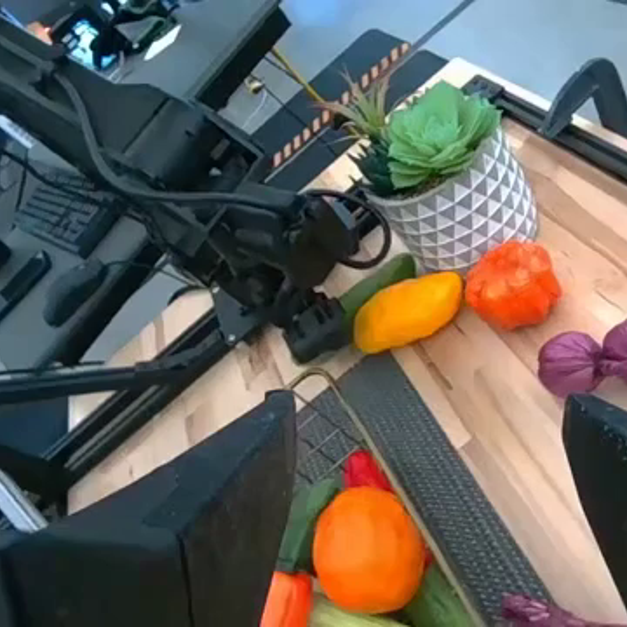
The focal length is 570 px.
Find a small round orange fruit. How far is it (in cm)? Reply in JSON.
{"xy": [368, 546], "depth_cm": 33.4}
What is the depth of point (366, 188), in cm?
49.8
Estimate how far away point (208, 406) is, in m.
0.668
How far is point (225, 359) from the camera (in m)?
0.700
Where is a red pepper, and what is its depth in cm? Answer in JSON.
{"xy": [361, 467], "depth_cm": 45.7}
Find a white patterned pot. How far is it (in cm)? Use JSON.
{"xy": [478, 211], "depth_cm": 47.3}
